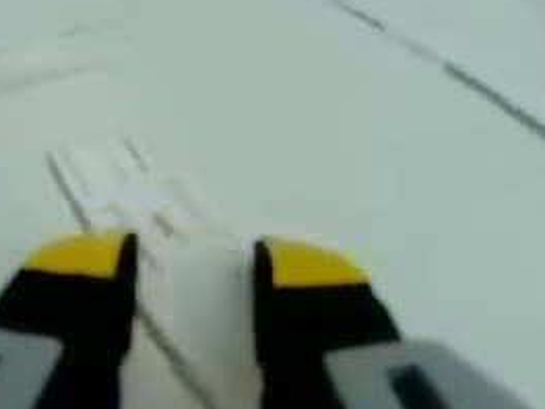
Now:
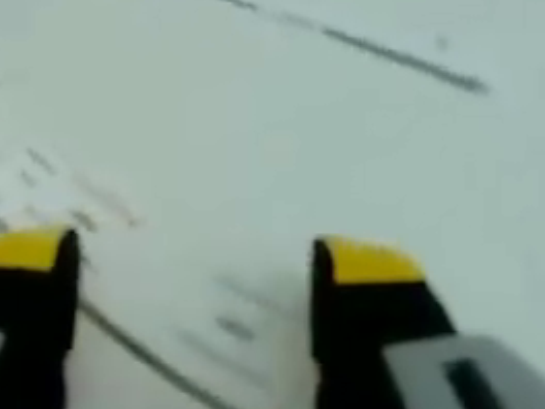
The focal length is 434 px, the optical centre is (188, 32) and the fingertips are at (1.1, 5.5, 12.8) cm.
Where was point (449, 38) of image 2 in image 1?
out of view
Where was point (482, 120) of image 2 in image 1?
out of view
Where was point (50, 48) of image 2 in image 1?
[167, 34]
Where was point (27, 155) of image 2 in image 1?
[123, 146]
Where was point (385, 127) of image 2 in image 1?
[484, 182]
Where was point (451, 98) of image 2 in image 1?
out of view
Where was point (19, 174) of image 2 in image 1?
[110, 164]
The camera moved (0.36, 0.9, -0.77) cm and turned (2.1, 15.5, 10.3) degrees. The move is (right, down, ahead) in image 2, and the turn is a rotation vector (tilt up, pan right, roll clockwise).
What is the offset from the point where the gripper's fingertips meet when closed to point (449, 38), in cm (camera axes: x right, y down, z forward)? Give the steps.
Match in image 1: out of view, so can't triangulate
Depth by eye ≈ 28.0 cm
Right of the camera ≈ 19.2 cm
Down from the camera ≈ 0.4 cm
Offset = (right, down, depth) − fingertips = (19.2, 0.4, 28.0) − (1.1, 5.5, 12.8) = (18.1, -5.1, 15.2) cm
Would closing now pinch that exact spot? no
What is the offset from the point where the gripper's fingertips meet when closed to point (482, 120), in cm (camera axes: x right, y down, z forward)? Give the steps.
Match in image 1: out of view, so can't triangulate
Depth by eye ≈ 19.4 cm
Right of the camera ≈ 16.0 cm
Down from the camera ≈ 4.8 cm
Offset = (right, down, depth) − fingertips = (16.0, 4.8, 19.4) − (1.1, 5.5, 12.8) = (14.9, -0.7, 6.6) cm
Would closing now pinch that exact spot? no
